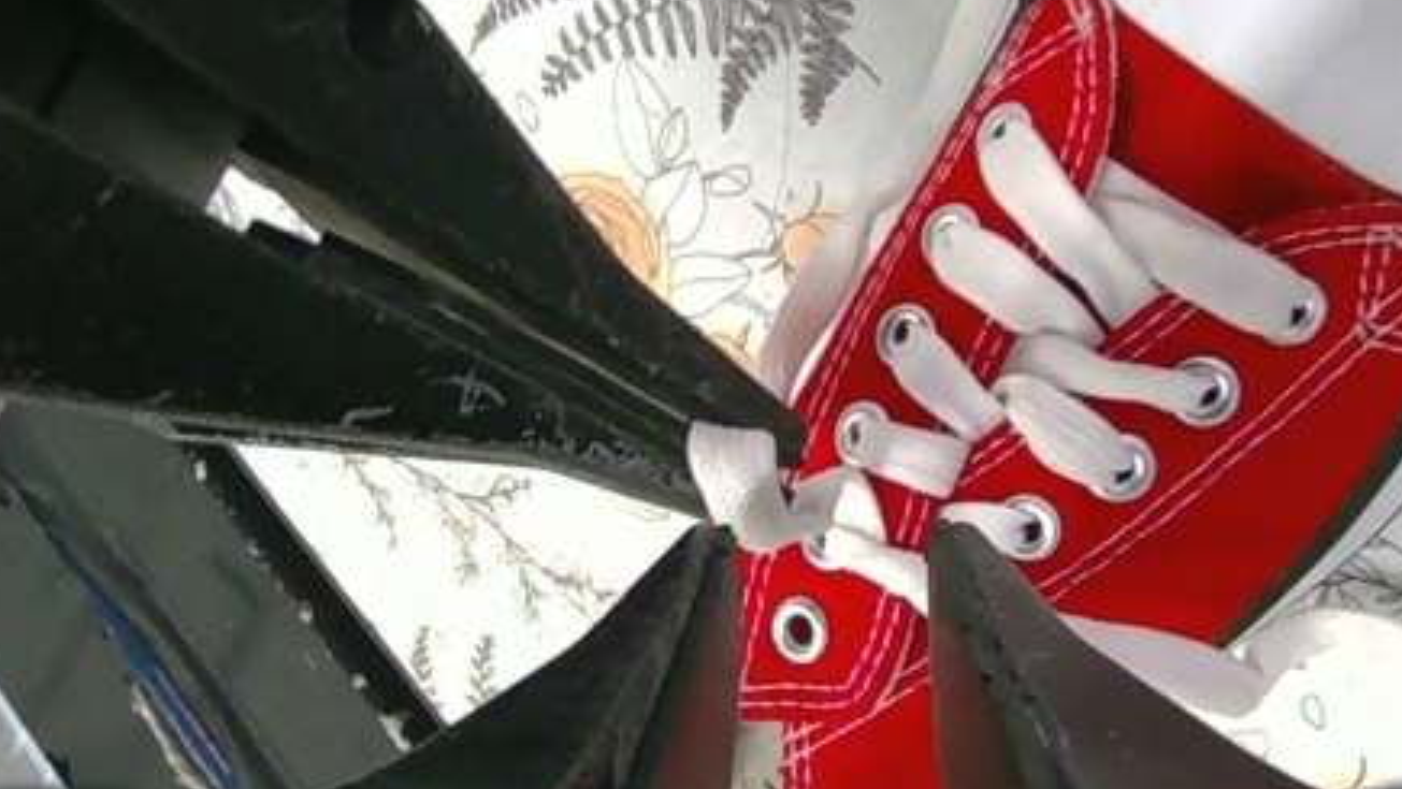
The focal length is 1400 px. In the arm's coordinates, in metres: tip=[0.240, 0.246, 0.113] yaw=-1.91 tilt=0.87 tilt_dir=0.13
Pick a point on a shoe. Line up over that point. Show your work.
Shoe: pixel (1161, 330)
Going straight down, the gripper lands at: (1026, 458)
Offset right in the picture ~ 0.018 m
Offset up in the picture ~ 0.019 m
Picture right, in the arm's axes = (cos(yaw), sin(yaw)) = (cos(-1.91), sin(-1.91)) = (-0.333, -0.943)
Picture up, in the arm's axes = (-sin(yaw), cos(yaw)) = (0.943, -0.333)
Move = offset right * picture right + offset up * picture up = 0.018 * (-0.333, -0.943) + 0.019 * (0.943, -0.333) = (0.012, -0.023) m
Goal = tip + move = (0.240, 0.246) + (0.012, -0.023) = (0.252, 0.223) m
Length of the move = sqrt(0.012**2 + (-0.023)**2) = 0.026 m
Lined up already (within 0.02 m)? 0.026 >= 0.02, so no
